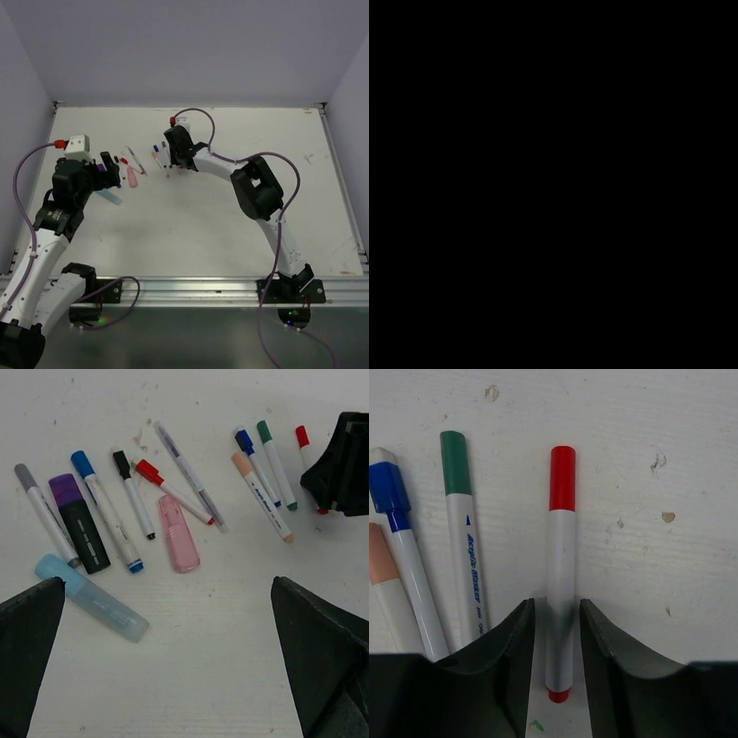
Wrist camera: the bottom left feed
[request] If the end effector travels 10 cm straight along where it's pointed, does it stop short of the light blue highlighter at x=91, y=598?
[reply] no
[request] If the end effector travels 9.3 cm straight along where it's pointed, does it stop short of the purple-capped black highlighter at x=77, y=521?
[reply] yes
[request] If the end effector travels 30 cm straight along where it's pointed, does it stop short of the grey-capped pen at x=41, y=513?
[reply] no
